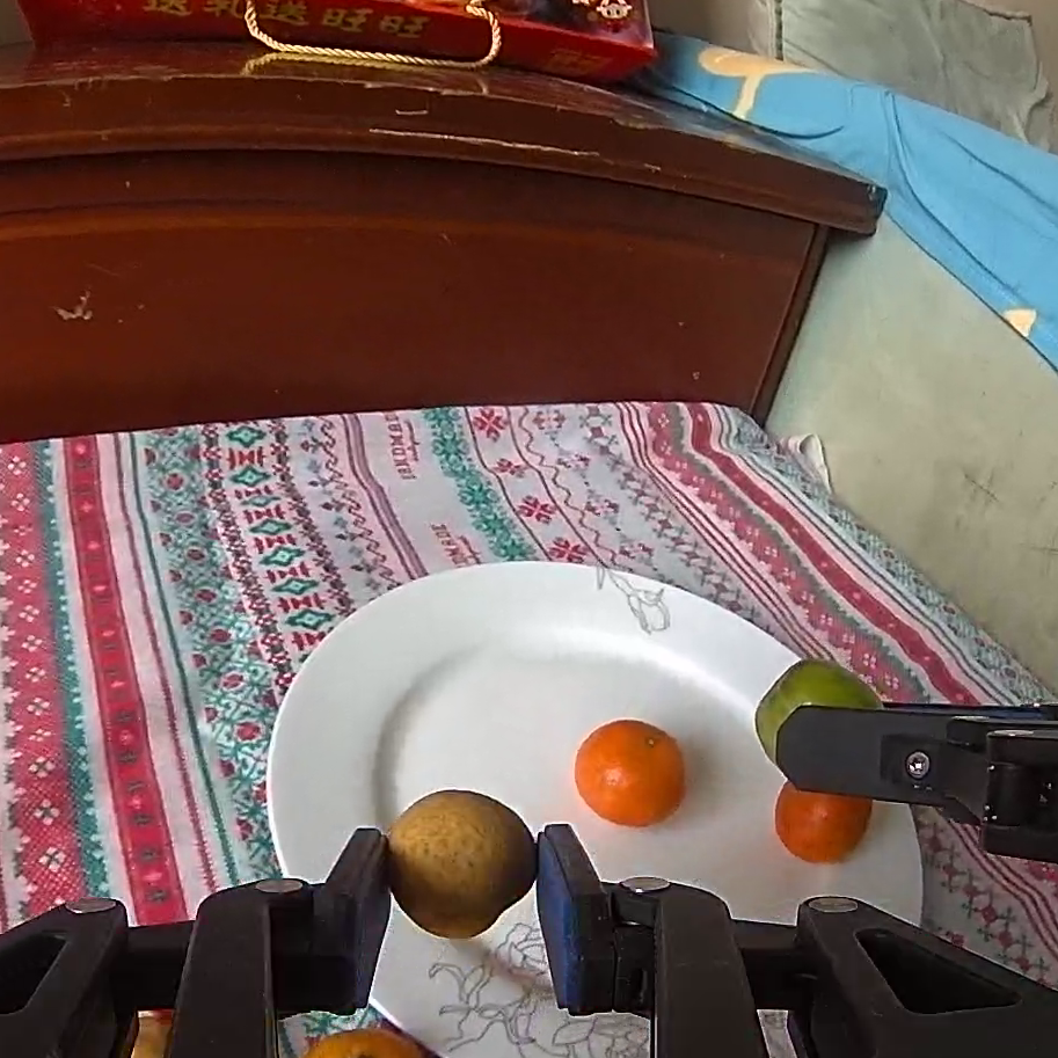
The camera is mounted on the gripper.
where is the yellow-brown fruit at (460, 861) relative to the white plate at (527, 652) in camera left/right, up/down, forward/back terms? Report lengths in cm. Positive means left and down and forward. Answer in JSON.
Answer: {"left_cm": 2.1, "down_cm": 3.4, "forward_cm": -15.4}
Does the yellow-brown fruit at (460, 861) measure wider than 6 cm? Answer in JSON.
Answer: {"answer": false}
